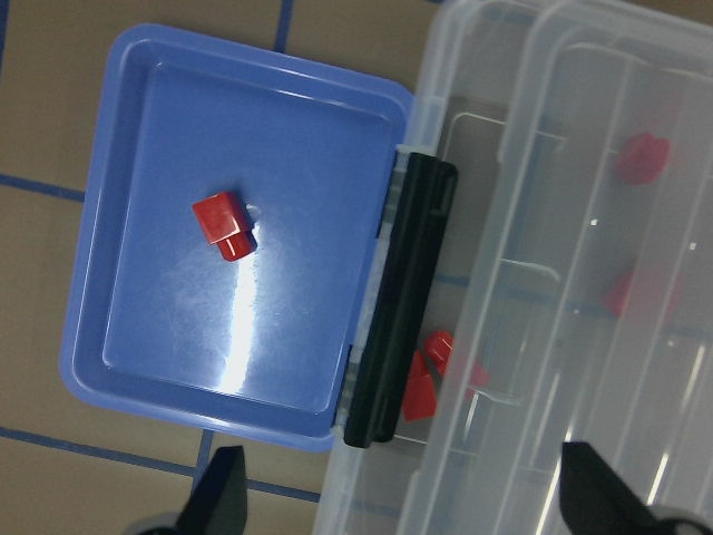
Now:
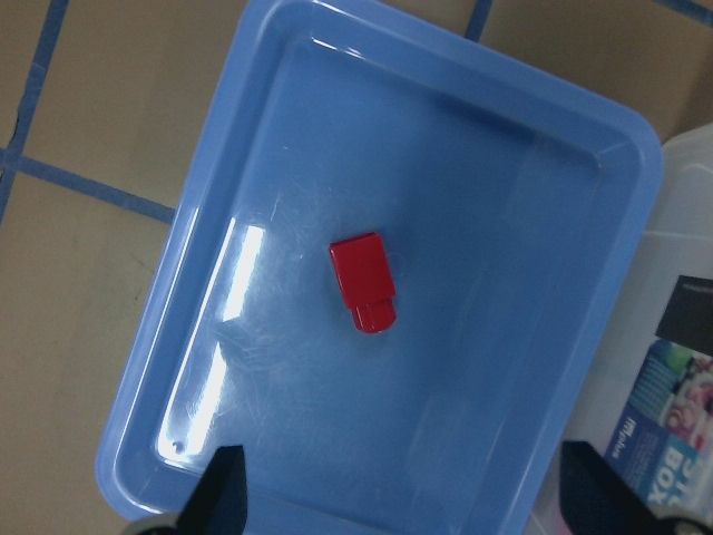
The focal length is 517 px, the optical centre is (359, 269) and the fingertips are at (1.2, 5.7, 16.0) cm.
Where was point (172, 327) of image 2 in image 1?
[98, 271]
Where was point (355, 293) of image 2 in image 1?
[216, 233]
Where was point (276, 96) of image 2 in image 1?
[148, 107]
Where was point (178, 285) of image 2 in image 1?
[97, 242]
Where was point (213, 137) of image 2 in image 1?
[102, 142]
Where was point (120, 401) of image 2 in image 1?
[70, 321]
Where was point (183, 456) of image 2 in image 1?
[124, 361]
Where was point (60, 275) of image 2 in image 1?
[23, 246]
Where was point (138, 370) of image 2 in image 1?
[78, 299]
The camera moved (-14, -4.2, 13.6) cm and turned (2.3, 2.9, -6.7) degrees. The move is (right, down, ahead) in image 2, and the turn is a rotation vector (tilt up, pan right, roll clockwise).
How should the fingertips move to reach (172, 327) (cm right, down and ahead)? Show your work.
Match in image 1: (98, 271)
Lens distortion: small
With the camera's turn undone = (98, 271) rotated by (-2.3, -2.9, 6.7) degrees = (65, 259)
Disparity in x = 65 - 172 = -107 px
Pixels from centre = 65 - 359 = -294 px
Depth = (focal length * move right - pixels from centre * move ahead) / disparity = (517 * (-14) - (-294) * 13.6) / (-107) = (-7238 - (-3998.4)) / (-107) = -3239.6 / (-107) = 30.3 cm
Right of the camera = (x - centre x) * depth / focal length = (172 - 359) * 30.3 / 517 = -11.0 cm
Down from the camera = (y - centre y) * depth / focal length = (327 - 269) * 30.3 / 517 = 3.4 cm
From the fingertips = (right, down, depth) - fingertips = (-11.0, 3.4, 30.3) - (1.2, 5.7, 16.0) = (-12.2, -2.3, 14.3) cm
Between the fingers? no
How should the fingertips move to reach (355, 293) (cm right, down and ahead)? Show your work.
Match in image 1: (216, 233)
Lens distortion: small
With the camera's turn undone = (216, 233) rotated by (-2.3, -2.9, 6.7) degrees = (192, 235)
Disparity in x = 192 - 355 = -163 px
Pixels from centre = 192 - 359 = -167 px
Depth = (focal length * move right - pixels from centre * move ahead) / disparity = (517 * (-14) - (-167) * 13.6) / (-163) = (-7238 - (-2271.2)) / (-163) = -4966.8 / (-163) = 30.5 cm
Right of the camera = (x - centre x) * depth / focal length = (355 - 359) * 30.5 / 517 = -0.2 cm
Down from the camera = (y - centre y) * depth / focal length = (293 - 269) * 30.5 / 517 = 1.4 cm
From the fingertips = (right, down, depth) - fingertips = (-0.2, 1.4, 30.5) - (1.2, 5.7, 16.0) = (-1.4, -4.3, 14.5) cm
Between the fingers? no
